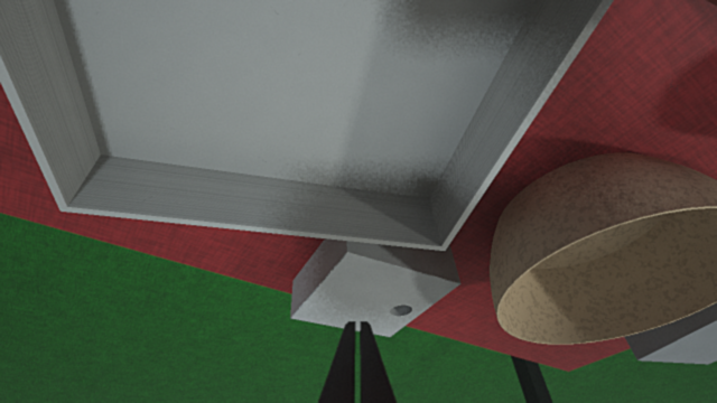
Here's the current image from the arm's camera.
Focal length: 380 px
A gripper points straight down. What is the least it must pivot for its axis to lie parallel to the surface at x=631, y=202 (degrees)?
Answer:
6
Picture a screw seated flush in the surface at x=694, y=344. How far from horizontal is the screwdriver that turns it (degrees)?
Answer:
90
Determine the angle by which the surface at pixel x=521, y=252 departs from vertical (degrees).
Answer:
6
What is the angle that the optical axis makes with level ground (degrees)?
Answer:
44
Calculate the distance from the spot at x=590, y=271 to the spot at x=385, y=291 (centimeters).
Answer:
16.7
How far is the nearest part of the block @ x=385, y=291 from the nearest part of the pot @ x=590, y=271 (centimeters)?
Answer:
1.9
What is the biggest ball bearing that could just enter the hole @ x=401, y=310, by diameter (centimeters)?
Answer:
1.7
